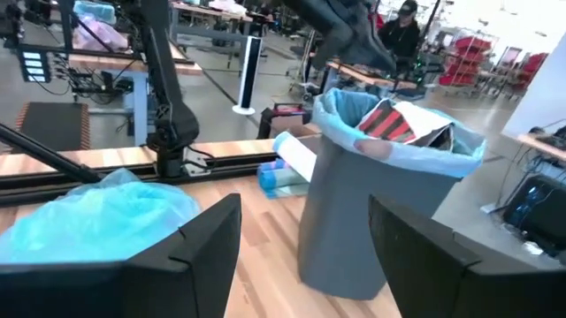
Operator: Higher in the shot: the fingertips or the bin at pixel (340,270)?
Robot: The fingertips.
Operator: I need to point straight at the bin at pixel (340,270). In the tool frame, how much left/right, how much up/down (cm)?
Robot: 7.9 centimetres right, then 26.4 centimetres down.
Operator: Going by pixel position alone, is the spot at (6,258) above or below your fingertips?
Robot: Below.
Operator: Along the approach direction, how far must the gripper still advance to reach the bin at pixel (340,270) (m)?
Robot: Roughly 0.256 metres.
